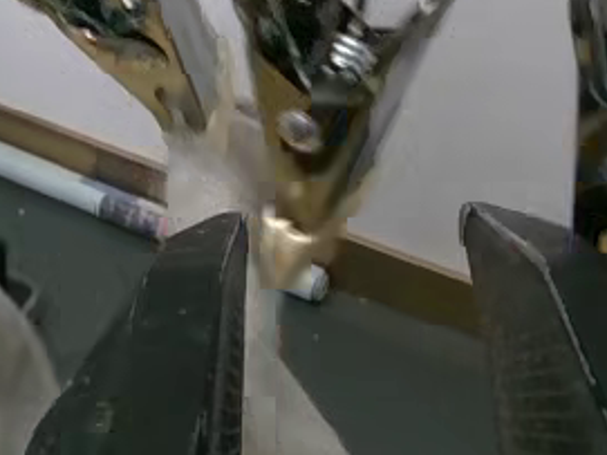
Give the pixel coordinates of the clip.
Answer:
[310,88]

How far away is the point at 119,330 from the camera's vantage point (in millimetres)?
78

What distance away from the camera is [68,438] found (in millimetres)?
68

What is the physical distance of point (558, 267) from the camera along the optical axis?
0.082 m

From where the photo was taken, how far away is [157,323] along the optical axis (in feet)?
0.253

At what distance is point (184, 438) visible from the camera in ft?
0.218

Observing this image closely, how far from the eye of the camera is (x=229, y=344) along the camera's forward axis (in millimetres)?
77
